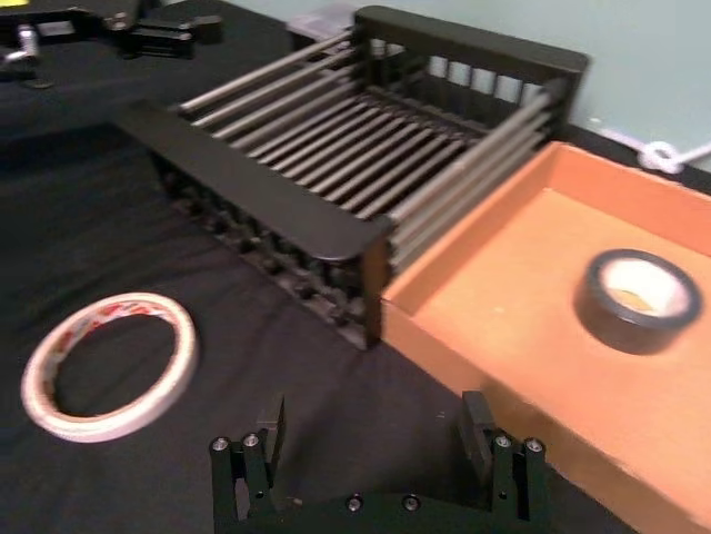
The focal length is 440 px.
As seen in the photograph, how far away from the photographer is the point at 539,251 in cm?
29.9

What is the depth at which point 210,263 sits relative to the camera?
31.2 cm

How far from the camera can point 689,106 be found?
339mm

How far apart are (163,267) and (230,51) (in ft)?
1.334

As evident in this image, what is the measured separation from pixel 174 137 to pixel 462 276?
199 mm

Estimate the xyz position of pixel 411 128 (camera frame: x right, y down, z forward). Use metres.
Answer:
(0.048, -0.131, 0.395)

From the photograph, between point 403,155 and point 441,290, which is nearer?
point 441,290

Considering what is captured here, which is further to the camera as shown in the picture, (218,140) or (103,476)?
(218,140)

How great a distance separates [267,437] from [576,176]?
0.289 m

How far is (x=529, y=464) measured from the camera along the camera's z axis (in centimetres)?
14.8

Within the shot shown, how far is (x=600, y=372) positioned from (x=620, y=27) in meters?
0.282

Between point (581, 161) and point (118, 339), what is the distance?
33.8 centimetres

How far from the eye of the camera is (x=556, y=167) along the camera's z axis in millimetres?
333

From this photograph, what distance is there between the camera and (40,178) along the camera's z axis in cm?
40.0

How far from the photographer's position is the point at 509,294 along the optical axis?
276 mm

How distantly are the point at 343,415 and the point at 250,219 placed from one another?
139 mm

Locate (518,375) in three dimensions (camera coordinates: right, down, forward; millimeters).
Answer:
(87, 56, 238)

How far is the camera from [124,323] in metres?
0.278

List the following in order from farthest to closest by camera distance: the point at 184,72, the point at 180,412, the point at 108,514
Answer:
the point at 184,72 → the point at 180,412 → the point at 108,514

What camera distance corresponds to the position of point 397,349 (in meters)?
0.253

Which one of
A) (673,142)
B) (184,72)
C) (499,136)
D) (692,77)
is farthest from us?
(184,72)

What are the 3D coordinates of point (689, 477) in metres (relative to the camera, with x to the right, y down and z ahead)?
(0.151, 0.093, 0.198)

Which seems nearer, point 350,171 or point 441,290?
point 441,290
